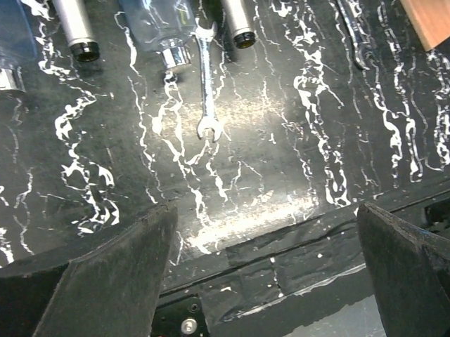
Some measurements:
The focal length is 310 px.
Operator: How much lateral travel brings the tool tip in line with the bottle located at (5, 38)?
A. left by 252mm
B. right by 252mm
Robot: A
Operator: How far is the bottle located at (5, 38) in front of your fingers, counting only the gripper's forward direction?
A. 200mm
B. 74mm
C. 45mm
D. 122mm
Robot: A
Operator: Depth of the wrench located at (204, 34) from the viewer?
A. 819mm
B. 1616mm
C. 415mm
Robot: C
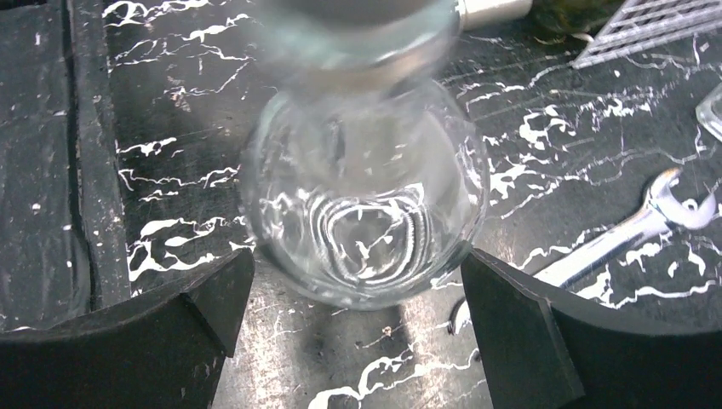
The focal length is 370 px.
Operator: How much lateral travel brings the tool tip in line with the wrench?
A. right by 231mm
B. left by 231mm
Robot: A
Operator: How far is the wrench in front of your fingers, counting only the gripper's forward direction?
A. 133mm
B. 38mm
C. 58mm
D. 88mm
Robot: D
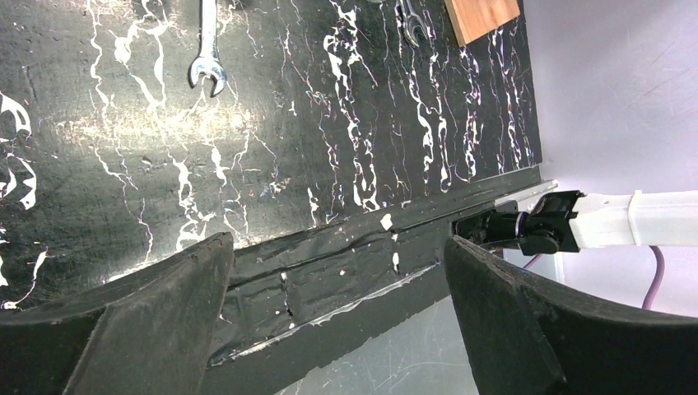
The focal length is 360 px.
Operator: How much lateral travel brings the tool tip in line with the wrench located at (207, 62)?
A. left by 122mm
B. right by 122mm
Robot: A
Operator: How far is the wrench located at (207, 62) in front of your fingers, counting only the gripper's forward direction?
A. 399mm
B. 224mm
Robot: B
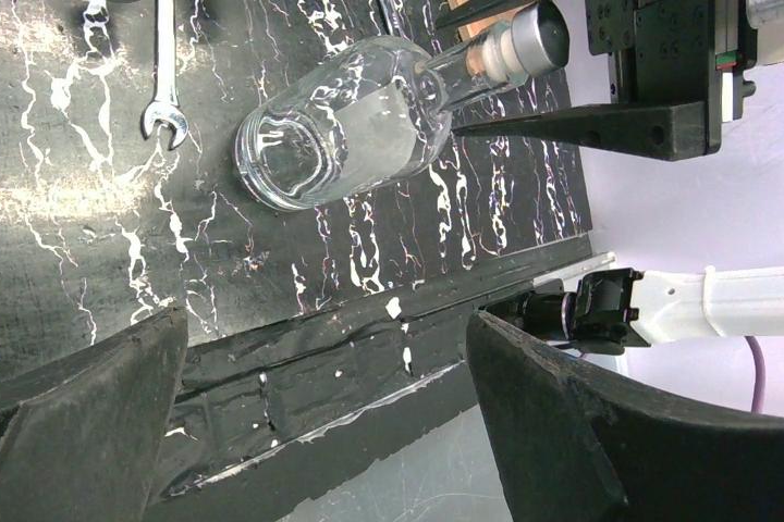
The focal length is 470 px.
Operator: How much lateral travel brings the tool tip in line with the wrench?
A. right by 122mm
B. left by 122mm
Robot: B
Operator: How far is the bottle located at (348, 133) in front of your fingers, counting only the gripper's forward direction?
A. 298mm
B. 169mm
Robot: B
